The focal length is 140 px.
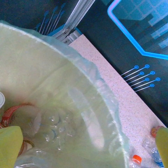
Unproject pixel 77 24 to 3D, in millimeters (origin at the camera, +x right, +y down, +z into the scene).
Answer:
(-26, -258, 587)

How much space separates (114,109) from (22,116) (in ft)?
0.524

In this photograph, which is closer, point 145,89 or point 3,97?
point 3,97

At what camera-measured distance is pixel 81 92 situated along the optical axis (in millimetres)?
167

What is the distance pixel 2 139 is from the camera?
76 millimetres

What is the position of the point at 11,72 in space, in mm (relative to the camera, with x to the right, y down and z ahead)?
(-98, -16, 186)

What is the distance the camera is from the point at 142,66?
1.827 feet

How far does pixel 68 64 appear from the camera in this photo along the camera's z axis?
14.9cm

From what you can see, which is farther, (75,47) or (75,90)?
(75,47)

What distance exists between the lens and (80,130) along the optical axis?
0.618 feet

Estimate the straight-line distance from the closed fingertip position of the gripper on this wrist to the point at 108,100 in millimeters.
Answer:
67

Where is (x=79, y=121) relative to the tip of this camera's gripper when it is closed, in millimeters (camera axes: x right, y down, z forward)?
(-9, 17, 94)

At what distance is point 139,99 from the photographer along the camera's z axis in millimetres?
650

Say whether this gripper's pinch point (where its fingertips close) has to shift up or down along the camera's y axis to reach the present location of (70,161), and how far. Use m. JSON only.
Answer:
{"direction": "down", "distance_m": 0.073}

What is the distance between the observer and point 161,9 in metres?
0.400

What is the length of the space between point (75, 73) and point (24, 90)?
10.7cm

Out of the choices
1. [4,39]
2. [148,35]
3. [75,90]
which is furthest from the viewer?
[148,35]

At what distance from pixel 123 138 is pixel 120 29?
1.492 feet

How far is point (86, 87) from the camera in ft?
0.515

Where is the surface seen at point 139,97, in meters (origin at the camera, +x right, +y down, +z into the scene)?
(0.266, 0.067, 0.650)

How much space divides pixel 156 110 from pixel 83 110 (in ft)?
2.043

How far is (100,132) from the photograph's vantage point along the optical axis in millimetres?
163

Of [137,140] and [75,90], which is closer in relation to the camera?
[75,90]

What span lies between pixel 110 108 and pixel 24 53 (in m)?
0.115

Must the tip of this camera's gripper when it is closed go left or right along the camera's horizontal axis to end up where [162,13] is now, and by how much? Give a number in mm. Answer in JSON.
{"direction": "right", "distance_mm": 235}

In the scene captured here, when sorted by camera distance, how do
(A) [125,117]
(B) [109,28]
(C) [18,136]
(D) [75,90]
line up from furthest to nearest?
(A) [125,117]
(B) [109,28]
(D) [75,90]
(C) [18,136]

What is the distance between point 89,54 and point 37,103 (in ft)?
1.275
